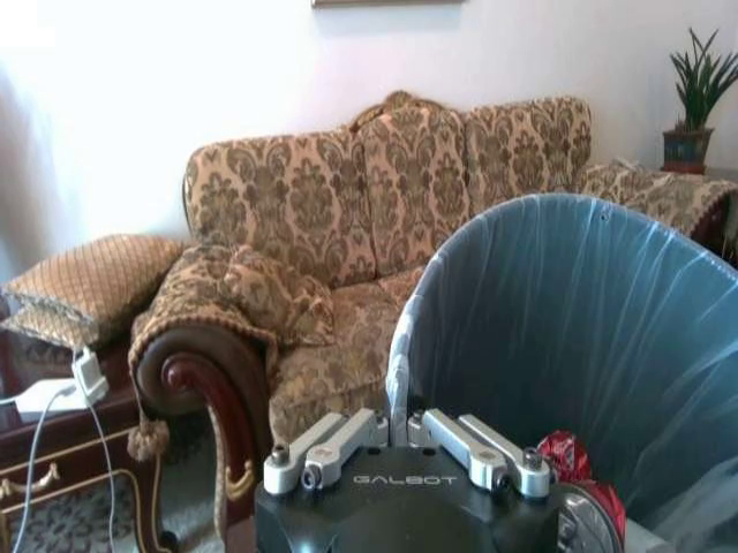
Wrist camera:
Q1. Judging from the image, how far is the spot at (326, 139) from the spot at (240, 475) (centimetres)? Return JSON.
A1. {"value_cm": 106.6}

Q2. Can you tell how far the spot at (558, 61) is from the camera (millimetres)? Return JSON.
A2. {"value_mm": 2234}

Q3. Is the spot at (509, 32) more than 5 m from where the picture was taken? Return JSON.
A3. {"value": false}

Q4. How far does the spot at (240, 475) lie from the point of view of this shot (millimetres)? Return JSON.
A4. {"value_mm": 1123}

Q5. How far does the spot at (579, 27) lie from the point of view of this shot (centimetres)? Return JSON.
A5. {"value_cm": 223.1}

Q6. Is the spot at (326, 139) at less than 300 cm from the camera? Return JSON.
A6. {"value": true}

